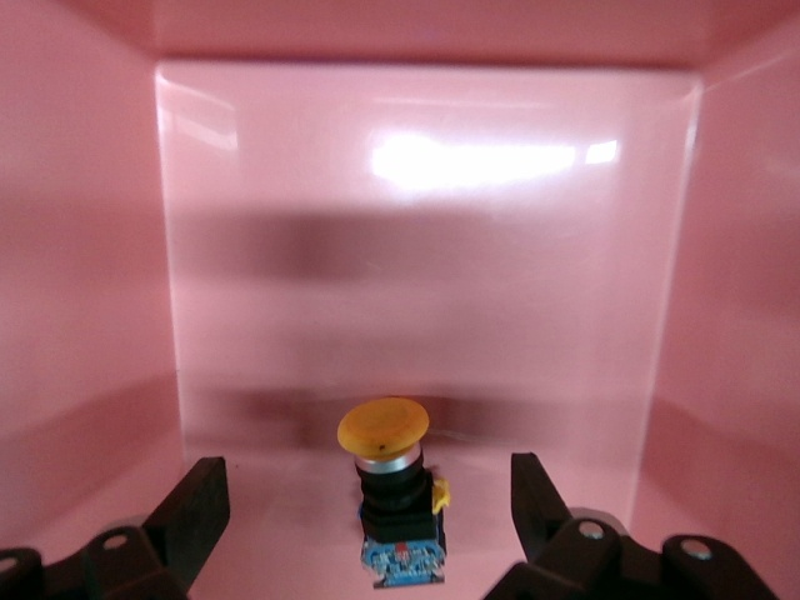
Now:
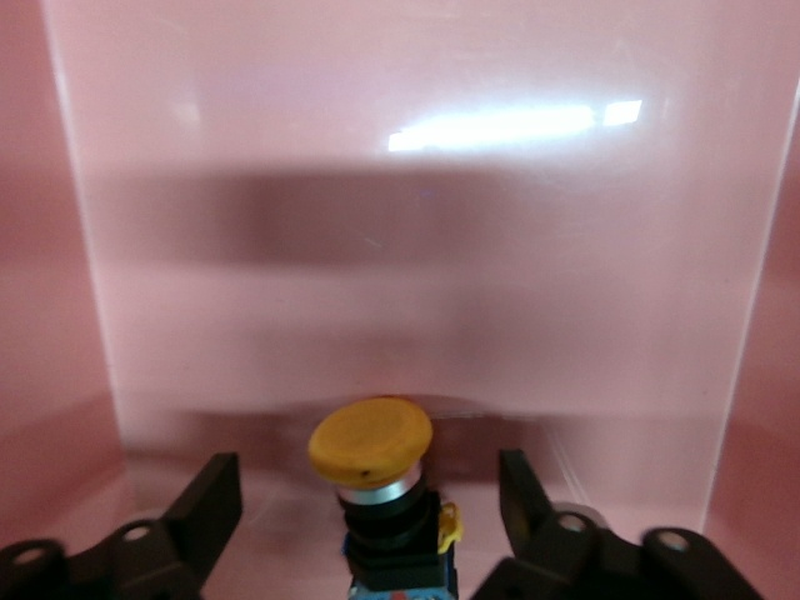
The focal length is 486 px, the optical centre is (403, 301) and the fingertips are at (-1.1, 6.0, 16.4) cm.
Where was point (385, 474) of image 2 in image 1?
[395, 449]
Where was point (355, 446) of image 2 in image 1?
[373, 429]
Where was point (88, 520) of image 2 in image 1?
[148, 476]
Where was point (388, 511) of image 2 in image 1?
[395, 479]
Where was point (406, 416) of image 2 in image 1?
[410, 409]
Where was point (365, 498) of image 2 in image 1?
[378, 468]
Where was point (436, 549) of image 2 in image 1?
[431, 510]
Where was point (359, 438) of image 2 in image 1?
[376, 423]
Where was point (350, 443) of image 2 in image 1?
[369, 426]
